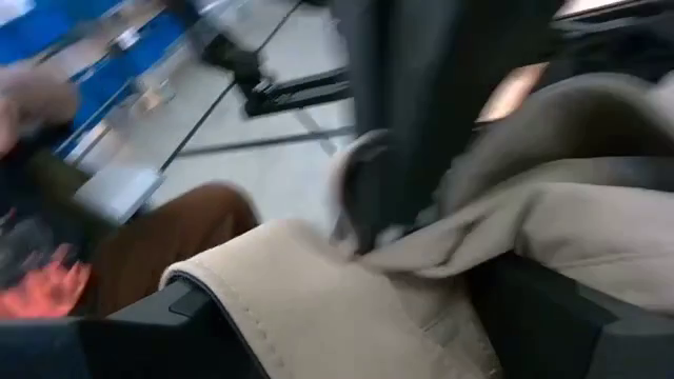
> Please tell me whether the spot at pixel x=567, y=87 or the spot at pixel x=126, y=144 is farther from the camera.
spot at pixel x=126, y=144
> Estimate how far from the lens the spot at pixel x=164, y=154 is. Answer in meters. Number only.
2.58
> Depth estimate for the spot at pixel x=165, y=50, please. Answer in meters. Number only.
3.44
